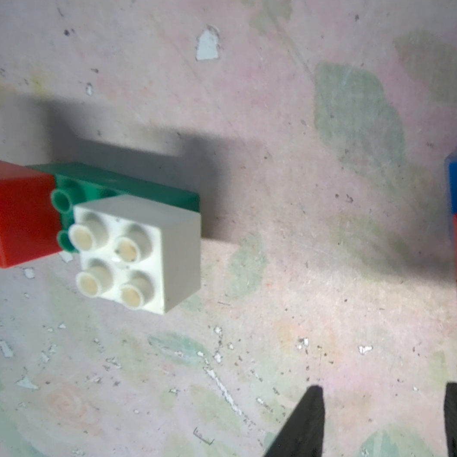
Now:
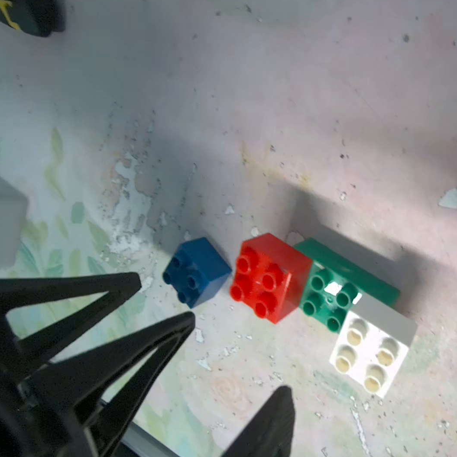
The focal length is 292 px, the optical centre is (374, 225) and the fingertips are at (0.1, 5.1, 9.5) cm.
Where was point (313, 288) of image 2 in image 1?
[61, 209]
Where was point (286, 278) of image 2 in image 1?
out of view
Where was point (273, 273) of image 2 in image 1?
out of view
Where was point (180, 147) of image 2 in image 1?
out of view
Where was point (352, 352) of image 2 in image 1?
[104, 266]
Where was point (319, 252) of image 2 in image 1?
[76, 169]
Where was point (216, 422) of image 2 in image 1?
[72, 451]
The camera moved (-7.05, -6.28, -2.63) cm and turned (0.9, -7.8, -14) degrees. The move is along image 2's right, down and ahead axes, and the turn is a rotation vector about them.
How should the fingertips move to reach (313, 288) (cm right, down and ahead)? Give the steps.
In image 1: (61, 209)
Lens distortion: small
Without the rotation = (61, 209) rotated by (-0.9, 7.8, 14) degrees = (147, 153)
Shift in x = 147 - 313 = -166 px
Pixels from centre = 147 - 374 = -227 px
Depth = (focal length * move right - pixels from centre * move ahead) / shift = (292 * (-7.05) - (-227) * (-2.63)) / (-166) = (-2058.6 - 597.01) / (-166) = -2655.61 / (-166) = 16.0 cm
Right of the camera ~ -3.3 cm
Down from the camera ~ 3.2 cm
Offset = (right, down, depth) - fingertips = (-3.3, 3.2, 16.0) - (0.1, 5.1, 9.5) = (-3.4, -1.9, 6.5) cm
Between the fingers? no
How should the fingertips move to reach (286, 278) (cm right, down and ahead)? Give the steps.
In image 1: out of view, so can't triangulate
Depth by eye ~ 14.4 cm
Right of the camera ~ -4.4 cm
Down from the camera ~ 2.4 cm
Offset = (right, down, depth) - fingertips = (-4.4, 2.4, 14.4) - (0.1, 5.1, 9.5) = (-4.5, -2.7, 4.9) cm
Between the fingers? no
